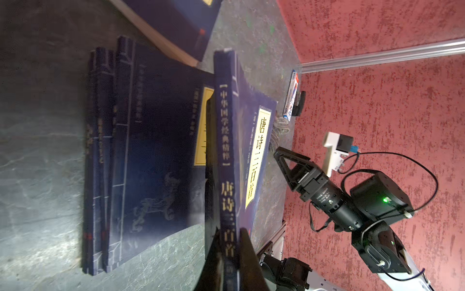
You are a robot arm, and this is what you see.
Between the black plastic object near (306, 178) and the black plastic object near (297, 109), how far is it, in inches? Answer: roughly 17.8 inches
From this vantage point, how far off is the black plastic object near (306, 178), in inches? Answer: I'd estimate 12.4 inches.
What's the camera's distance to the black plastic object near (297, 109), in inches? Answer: The depth is 27.4 inches.
